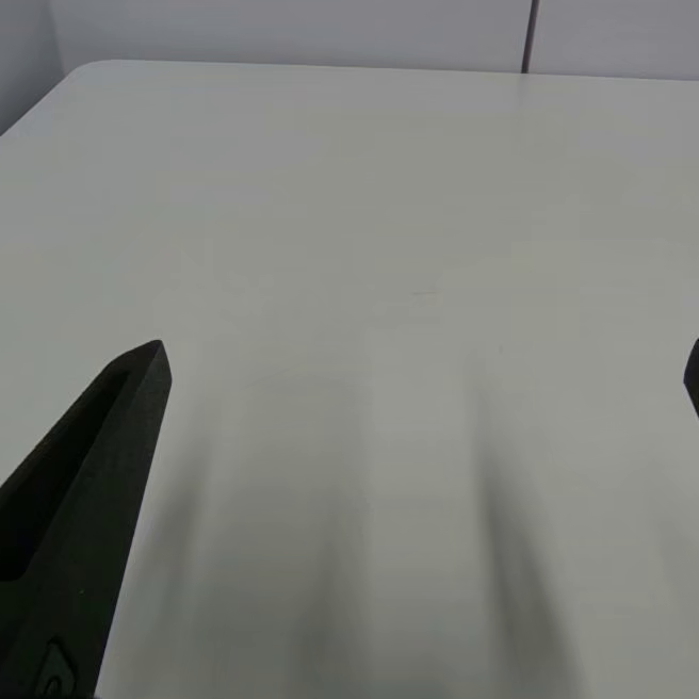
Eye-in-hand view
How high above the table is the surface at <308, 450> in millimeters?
0
